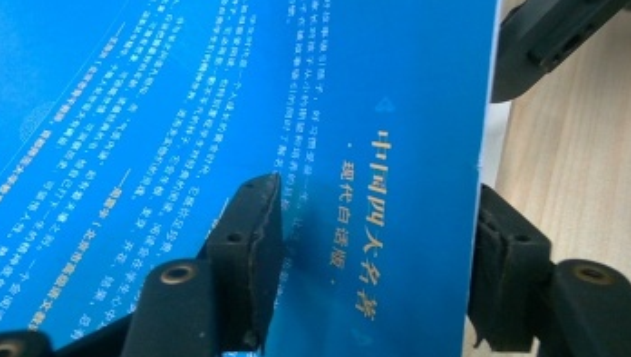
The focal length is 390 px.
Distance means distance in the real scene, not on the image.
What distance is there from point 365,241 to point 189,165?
101 mm

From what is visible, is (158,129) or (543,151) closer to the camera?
(543,151)

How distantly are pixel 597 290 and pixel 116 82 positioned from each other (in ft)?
0.683

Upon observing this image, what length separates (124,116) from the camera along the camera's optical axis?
0.616 feet

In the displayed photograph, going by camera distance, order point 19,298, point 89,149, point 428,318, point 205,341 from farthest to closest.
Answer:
point 89,149, point 19,298, point 428,318, point 205,341

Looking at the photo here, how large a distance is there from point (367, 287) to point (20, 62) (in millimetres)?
214

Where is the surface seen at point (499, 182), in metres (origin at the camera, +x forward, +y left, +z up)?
(0.158, -0.075, -0.001)

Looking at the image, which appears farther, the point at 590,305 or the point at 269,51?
the point at 269,51

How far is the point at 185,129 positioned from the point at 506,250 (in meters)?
0.150

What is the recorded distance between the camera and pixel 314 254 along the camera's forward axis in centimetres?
12.2

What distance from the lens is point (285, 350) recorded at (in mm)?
113

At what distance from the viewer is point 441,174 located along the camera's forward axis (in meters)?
0.086

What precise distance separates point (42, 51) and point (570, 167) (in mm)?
260

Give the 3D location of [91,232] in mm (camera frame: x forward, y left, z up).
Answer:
(163, 92, -22)

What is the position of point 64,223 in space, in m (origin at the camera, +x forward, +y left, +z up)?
(0.165, 0.105, -0.019)

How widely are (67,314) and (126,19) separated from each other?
0.152 m

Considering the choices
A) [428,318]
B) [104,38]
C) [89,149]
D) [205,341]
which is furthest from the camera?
[104,38]

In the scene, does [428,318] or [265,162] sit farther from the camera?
[265,162]

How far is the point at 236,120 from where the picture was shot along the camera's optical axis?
178mm

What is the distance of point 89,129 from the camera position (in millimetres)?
185

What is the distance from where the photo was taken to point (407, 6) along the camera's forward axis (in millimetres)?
124

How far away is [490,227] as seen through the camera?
78 millimetres

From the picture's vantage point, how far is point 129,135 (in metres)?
0.183
